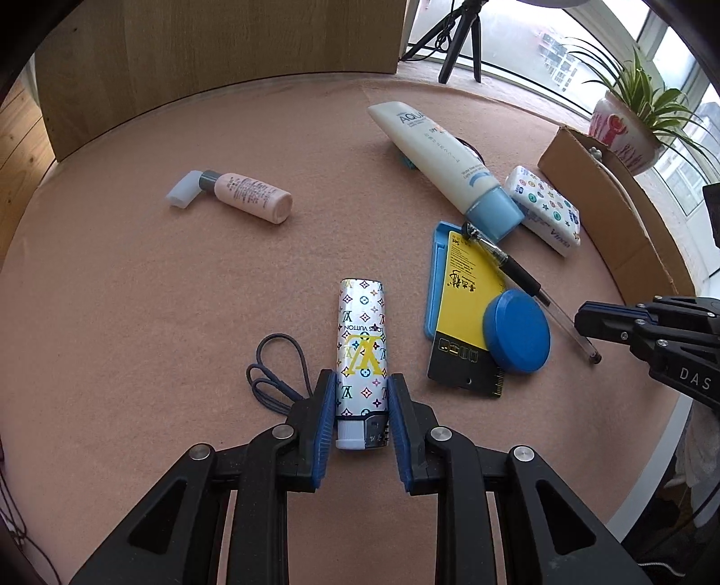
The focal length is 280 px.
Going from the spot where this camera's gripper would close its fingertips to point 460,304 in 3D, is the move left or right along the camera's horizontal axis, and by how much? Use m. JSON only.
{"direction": "right", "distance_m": 0.054}

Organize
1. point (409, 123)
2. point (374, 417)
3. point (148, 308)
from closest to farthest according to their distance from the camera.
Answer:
point (374, 417), point (148, 308), point (409, 123)

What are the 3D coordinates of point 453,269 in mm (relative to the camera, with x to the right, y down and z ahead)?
(52, -20, 149)

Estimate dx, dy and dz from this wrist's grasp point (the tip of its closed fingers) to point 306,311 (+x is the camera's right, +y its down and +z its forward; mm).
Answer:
(-27, -32, 9)

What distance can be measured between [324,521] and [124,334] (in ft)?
0.484

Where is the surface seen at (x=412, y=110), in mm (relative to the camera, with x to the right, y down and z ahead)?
(41, -153, 175)

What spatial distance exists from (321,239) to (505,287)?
119 mm

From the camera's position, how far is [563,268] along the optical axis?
7.15 inches

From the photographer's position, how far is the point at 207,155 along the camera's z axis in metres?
0.180

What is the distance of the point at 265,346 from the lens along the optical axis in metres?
0.129

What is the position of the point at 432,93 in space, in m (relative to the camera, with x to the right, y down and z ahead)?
(0.095, -0.283, 0.280)

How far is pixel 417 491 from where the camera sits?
62 millimetres

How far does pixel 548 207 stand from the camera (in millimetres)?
168

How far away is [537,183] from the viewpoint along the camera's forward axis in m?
0.179

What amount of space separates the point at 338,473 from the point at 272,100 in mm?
330

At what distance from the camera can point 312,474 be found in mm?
62

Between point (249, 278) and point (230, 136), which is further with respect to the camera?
point (230, 136)

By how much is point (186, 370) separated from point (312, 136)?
0.200 meters

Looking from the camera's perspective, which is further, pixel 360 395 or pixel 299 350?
pixel 299 350

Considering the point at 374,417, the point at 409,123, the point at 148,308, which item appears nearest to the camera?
the point at 374,417

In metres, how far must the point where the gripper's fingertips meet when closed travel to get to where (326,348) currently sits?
0.022

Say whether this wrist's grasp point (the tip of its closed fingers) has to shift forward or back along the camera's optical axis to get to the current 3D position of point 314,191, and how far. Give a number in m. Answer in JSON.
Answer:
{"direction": "forward", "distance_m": 0.042}

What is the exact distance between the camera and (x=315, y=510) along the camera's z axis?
0.331 ft

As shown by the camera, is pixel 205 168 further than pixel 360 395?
Yes

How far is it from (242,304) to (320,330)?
4.4 cm

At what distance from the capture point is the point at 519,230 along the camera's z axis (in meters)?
0.189

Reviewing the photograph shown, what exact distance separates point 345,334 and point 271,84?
327 mm
